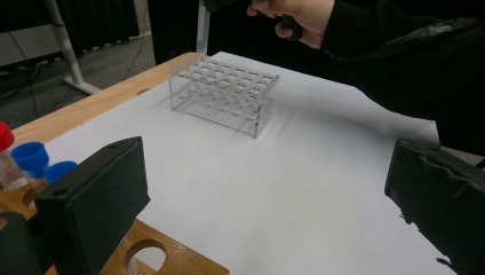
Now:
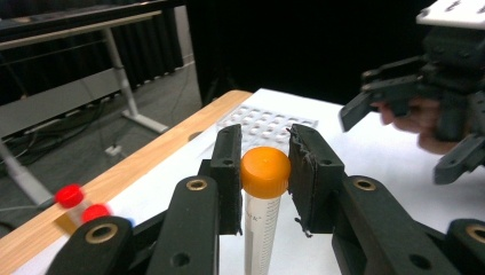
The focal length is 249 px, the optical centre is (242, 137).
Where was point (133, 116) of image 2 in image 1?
[77, 83]
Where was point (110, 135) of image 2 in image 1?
[47, 103]
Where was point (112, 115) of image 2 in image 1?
[51, 81]
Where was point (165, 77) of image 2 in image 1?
[117, 45]
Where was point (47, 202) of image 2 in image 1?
out of view
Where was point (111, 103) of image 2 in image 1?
[50, 68]
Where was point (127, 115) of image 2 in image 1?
[70, 82]
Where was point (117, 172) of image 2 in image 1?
[45, 124]
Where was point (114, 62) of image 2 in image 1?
[53, 18]
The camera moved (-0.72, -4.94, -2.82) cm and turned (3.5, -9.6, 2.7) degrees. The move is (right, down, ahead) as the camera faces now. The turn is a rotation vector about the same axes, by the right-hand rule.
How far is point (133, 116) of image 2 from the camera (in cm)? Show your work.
Match in image 1: (77, 83)
Lens distortion: small
With the camera's turn undone = (77, 83) rotated by (-3.5, 9.6, -2.7) degrees = (131, 109)
Parallax in y = 109 - 116 = -7 px, too small to triangulate
Estimated depth ≈ 181.9 cm
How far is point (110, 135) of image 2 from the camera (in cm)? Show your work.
Match in image 1: (47, 103)
Lens distortion: small
With the camera's turn undone = (47, 103) rotated by (-3.5, 9.6, -2.7) degrees = (107, 128)
Parallax in y = 128 - 135 = -7 px, too small to triangulate
Estimated depth ≈ 170.5 cm
